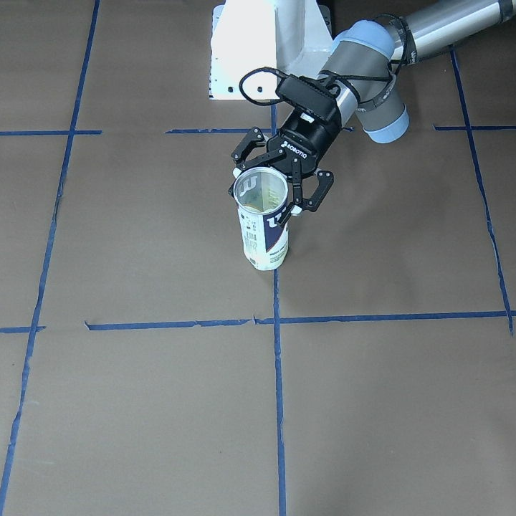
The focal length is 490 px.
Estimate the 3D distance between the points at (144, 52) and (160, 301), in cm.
57.2
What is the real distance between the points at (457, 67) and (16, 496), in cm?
113.0
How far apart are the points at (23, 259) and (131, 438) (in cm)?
36.9
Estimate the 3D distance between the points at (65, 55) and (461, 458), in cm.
109.8
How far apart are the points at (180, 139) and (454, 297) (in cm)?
60.2
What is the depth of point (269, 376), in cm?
79.7
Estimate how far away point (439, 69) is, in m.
1.081
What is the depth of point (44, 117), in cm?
97.8
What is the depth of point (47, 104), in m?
0.997
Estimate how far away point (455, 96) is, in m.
1.058
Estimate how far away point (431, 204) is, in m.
0.942
